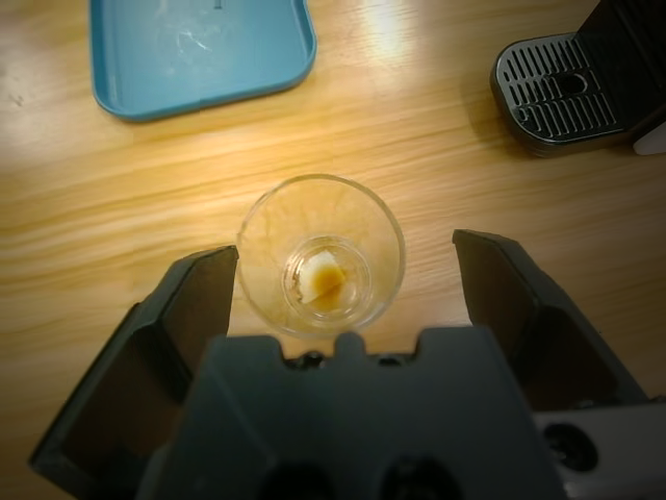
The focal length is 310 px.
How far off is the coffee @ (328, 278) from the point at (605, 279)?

About 18.7 cm apart.

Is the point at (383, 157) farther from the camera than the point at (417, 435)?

Yep

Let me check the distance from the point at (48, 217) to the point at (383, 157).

24.4 cm or so.

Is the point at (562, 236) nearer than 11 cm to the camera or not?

Nope

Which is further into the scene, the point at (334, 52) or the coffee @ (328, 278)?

I think the point at (334, 52).

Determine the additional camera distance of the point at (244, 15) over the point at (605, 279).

That's about 3.8 cm.

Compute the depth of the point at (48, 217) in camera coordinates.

The camera is 21.6 cm from the point at (48, 217).

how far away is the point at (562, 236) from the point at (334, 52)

Close to 21.8 cm.

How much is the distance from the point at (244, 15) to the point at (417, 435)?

31.8 cm or so.

